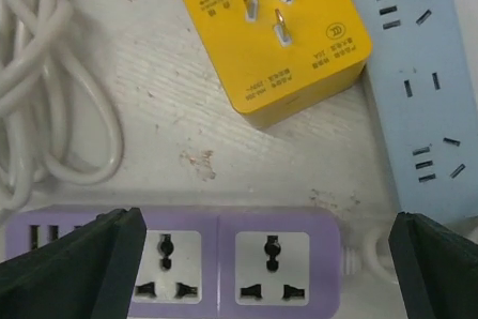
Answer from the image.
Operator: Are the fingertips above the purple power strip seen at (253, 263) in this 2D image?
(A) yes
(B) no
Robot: A
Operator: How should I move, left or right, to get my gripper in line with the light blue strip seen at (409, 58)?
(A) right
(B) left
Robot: A
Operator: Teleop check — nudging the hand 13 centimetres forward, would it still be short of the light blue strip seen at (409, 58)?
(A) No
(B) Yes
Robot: A
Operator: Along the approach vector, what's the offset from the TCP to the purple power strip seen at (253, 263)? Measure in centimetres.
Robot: 2.0 centimetres
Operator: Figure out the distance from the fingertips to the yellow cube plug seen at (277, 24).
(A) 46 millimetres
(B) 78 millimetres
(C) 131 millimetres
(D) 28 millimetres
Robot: B
